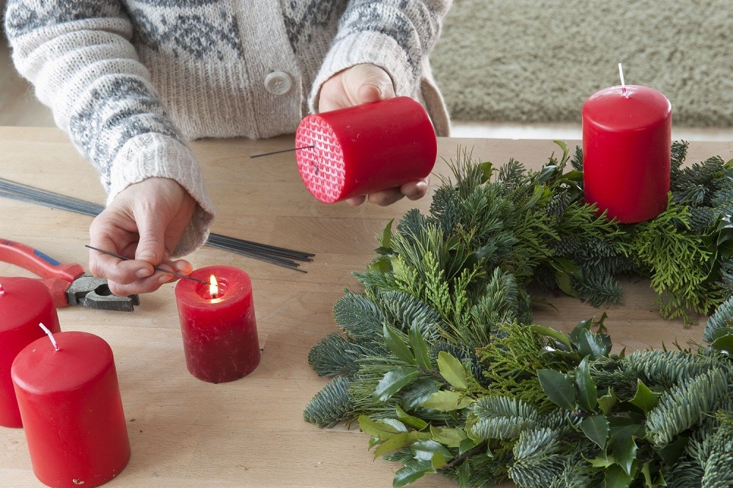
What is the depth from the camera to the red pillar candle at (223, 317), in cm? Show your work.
Edges: (209, 266), (225, 382)
Physical span across the line of sight ≈ 11.4 cm
Span in the image = √((225 − 209)² + (382 − 266)²) = 117 px
Focal length ≈ 820 px
Depth = focal length × physical span ÷ span in the image = 820 × 11.4 ÷ 117 = 79.9 cm
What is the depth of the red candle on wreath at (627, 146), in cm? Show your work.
Edges: (628, 84), (628, 223)
Physical span across the line of sight ≈ 14.0 cm
Span in the image = 223 − 84 = 139 px
Depth = focal length × physical span ÷ span in the image = 820 × 14.0 ÷ 139 = 82.6 cm
